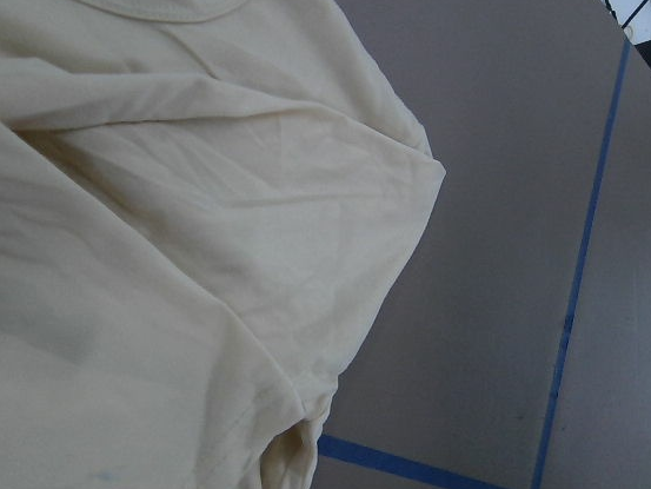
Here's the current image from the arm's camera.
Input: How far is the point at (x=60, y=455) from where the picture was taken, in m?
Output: Close to 0.194 m.
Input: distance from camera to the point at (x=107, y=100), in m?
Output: Estimated at 0.210 m.
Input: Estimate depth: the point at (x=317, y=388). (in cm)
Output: Its depth is about 24.7 cm.
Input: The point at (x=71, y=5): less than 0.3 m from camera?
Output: Yes.
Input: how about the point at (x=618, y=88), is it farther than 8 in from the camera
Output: Yes.
